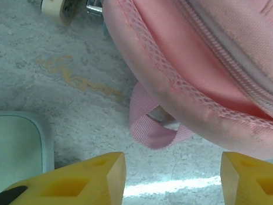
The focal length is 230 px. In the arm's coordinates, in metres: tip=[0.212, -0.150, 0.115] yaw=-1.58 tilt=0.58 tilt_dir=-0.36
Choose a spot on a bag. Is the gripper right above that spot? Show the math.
Bag: at (243, 25)
Spot straight below the gripper: (147, 133)
Error right in the image ≈ 0.026 m
Error up in the image ≈ 0.056 m
Image right, in the arm's axes = (cos(yaw), sin(yaw)) = (cos(-1.58), sin(-1.58)) = (-0.009, -1.000)
Image up, in the arm's axes = (-sin(yaw), cos(yaw)) = (1.000, -0.009)
Move = error right · image right + error up · image up = 0.026 · (-0.009, -1.000) + 0.056 · (1.000, -0.009) = (0.056, -0.027) m
New position = tip + move = (0.212, -0.150) + (0.056, -0.027) = (0.268, -0.177) m
Length of the move = √(0.056² + (-0.027)²) = 0.062 m
Lined up (within 0.02 m)? 0.062 ≥ 0.02, so no
